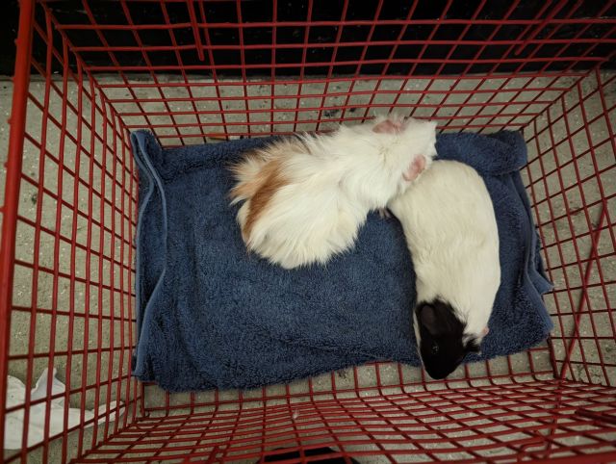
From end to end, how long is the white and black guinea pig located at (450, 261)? 0.22 m
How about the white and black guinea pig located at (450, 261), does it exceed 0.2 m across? no
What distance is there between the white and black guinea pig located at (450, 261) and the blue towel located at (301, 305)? 0.17 m
